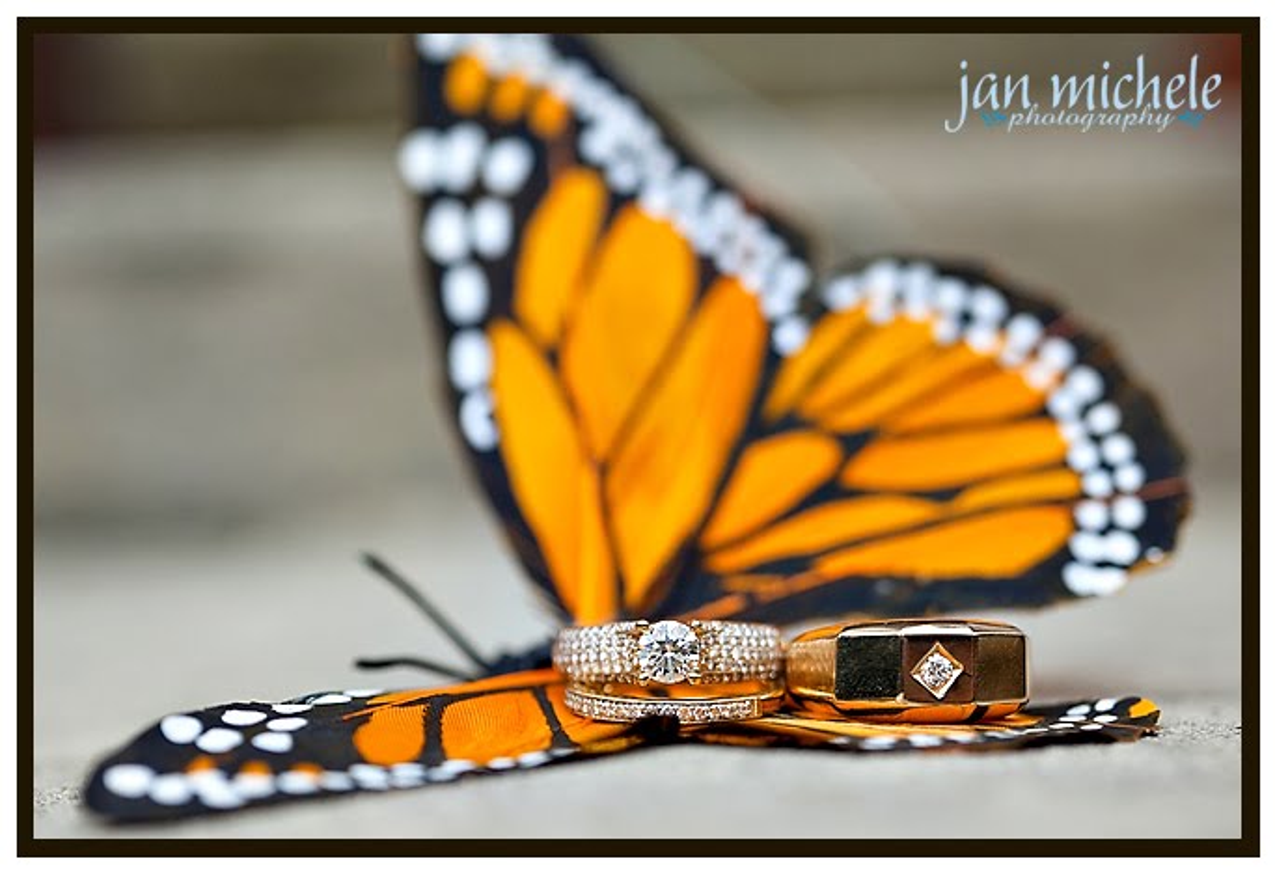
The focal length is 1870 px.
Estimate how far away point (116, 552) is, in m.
0.267
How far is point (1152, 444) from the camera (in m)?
0.195
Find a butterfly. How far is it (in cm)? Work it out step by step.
Pixel: (698, 444)
Endpoints: (94, 772), (1145, 392)
Span in the image = √((1145 − 94)² + (772 − 392)²) = 1118 px
Actual span ≈ 12.0 cm
Distance = focal length × actual span / span in the image = 1870 × 12.0 / 1118 = 20.1 cm
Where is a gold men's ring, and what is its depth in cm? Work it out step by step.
Pixel: (910, 670)
Endpoints: (787, 672), (1026, 670)
Span in the image = √((1026 − 787)² + (672 − 670)²) = 239 px
Actual span ≈ 2.1 cm
Distance = focal length × actual span / span in the image = 1870 × 2.1 / 239 = 16.4 cm
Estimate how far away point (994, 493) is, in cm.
19.8
